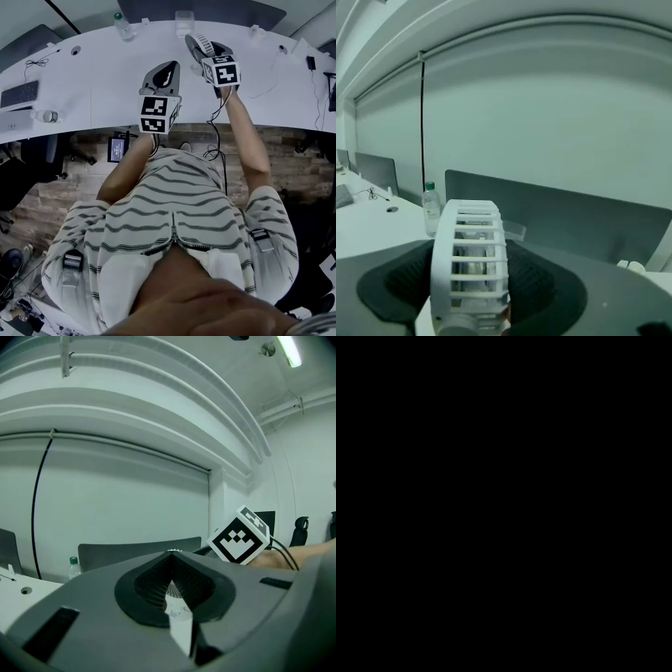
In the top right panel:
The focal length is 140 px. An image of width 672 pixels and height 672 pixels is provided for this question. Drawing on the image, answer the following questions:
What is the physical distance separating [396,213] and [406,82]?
1051 millimetres

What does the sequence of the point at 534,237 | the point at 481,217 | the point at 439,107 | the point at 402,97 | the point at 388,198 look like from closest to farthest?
the point at 481,217
the point at 534,237
the point at 388,198
the point at 439,107
the point at 402,97

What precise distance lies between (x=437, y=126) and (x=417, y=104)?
293 millimetres

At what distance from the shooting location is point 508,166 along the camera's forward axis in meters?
0.728

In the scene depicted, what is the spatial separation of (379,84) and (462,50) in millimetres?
1107

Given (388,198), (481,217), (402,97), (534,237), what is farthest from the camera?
(402,97)

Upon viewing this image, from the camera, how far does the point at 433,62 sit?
77.1 centimetres

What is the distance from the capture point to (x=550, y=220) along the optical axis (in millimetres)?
423

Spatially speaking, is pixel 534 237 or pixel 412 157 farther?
pixel 412 157

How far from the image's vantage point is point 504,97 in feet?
2.205

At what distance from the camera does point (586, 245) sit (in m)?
0.396

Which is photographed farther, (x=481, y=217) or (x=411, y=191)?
(x=411, y=191)

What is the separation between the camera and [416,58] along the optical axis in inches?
30.56

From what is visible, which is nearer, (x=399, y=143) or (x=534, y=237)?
(x=534, y=237)

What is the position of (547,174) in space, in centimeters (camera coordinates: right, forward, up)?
(20.7, 66.6, -3.0)

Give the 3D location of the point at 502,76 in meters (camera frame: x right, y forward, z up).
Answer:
(0.011, 0.653, 0.463)

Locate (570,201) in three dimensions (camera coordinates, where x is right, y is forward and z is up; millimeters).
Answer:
(193, 396, -94)

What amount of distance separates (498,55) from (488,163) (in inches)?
23.08

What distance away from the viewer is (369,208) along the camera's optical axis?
532mm

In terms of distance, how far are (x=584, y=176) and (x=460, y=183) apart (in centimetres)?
53.4

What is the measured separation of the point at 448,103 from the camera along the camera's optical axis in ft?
2.574

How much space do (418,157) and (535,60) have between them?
100.8 centimetres

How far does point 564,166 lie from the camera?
2.084 feet
